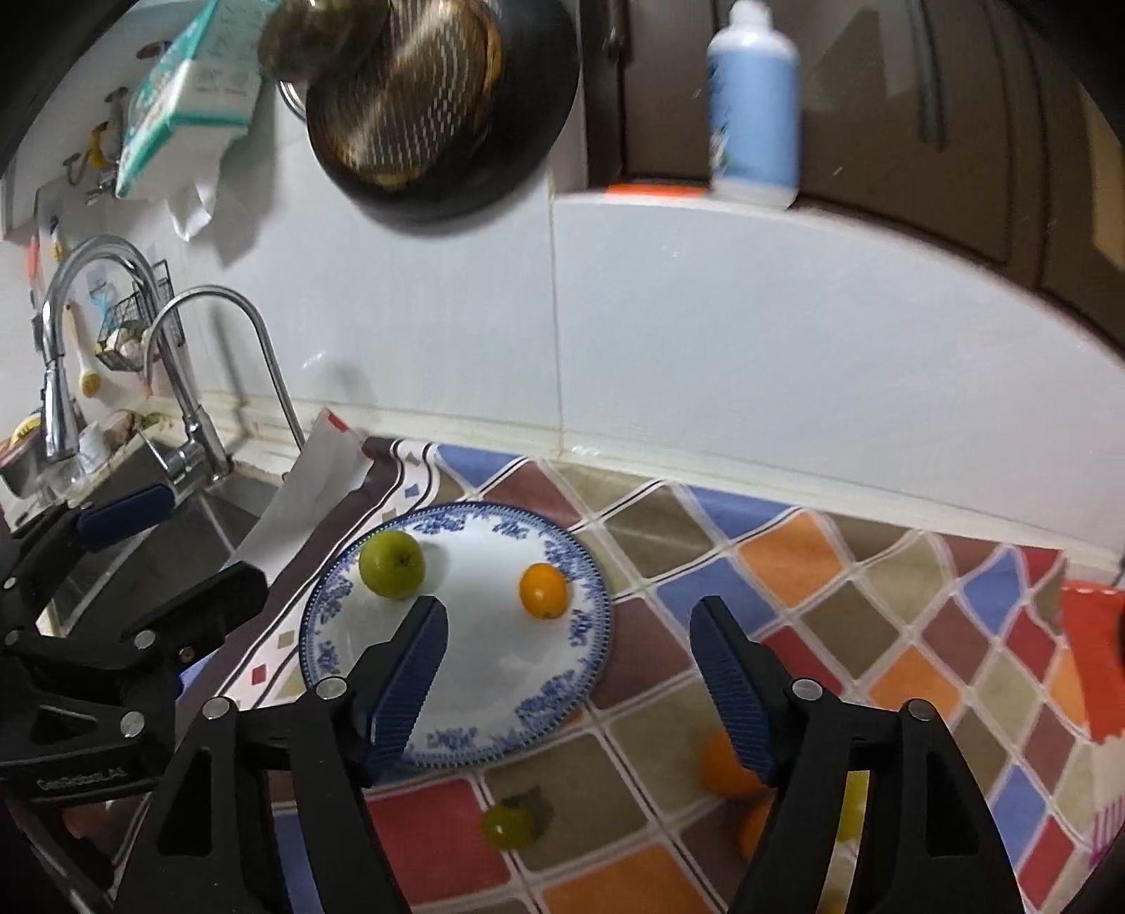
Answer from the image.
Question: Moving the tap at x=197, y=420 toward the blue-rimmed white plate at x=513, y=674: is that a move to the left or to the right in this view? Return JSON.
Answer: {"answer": "right"}

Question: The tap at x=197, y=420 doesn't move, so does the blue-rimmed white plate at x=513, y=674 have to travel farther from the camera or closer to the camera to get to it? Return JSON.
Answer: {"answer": "farther"}

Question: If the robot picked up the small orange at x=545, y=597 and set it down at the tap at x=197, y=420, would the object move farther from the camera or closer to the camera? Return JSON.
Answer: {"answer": "farther"}

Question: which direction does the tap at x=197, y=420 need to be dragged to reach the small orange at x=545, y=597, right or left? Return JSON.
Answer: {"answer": "right"}

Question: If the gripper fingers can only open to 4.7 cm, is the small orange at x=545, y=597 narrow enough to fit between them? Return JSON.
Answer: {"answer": true}

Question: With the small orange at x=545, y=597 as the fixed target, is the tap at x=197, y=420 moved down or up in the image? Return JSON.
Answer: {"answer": "down"}

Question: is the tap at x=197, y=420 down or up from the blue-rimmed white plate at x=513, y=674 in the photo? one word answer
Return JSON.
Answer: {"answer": "up"}

